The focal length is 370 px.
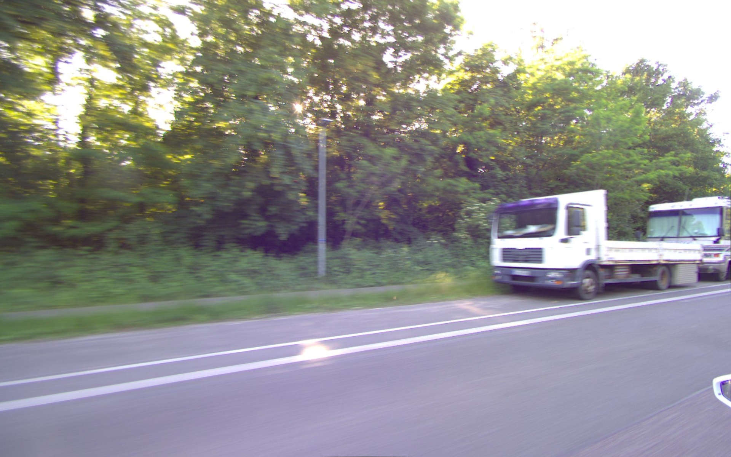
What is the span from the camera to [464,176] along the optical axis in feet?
64.1

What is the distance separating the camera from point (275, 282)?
11.4 metres

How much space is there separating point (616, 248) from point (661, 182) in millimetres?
30831

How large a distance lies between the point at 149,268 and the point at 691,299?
47.7 feet

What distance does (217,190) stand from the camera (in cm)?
1206

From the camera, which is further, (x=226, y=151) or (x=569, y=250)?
(x=226, y=151)

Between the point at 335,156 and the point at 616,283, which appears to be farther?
the point at 335,156

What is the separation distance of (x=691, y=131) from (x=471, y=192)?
2658cm

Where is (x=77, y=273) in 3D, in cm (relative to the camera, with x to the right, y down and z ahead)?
(-756, 106, 972)

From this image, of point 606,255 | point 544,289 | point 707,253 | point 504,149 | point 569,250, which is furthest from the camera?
point 504,149

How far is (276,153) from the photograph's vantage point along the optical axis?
11.4 meters

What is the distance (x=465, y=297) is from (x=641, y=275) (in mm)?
6054

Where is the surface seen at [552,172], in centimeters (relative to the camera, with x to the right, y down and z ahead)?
(1306, -402, 2653)

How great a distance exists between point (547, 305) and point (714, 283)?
8.58 meters

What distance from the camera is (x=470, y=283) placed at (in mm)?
10931

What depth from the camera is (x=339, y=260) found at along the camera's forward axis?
44.5 feet

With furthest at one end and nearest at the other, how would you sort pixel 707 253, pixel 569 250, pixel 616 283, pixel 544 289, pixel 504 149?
pixel 504 149 → pixel 707 253 → pixel 616 283 → pixel 544 289 → pixel 569 250

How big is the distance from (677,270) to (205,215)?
15621mm

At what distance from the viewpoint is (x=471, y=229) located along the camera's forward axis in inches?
721

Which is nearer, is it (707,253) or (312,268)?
(312,268)

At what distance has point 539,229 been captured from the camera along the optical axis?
9.78m

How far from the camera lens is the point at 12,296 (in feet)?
28.0

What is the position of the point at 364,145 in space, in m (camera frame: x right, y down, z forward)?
(-0.14, -2.98, 13.51)
